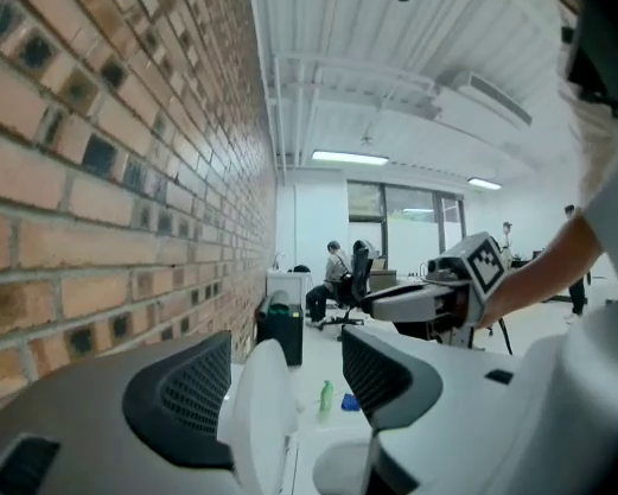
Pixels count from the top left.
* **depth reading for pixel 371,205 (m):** 3.80
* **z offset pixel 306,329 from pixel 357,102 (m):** 0.64
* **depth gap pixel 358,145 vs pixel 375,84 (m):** 1.26
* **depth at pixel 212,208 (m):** 0.53
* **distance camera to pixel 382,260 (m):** 3.74
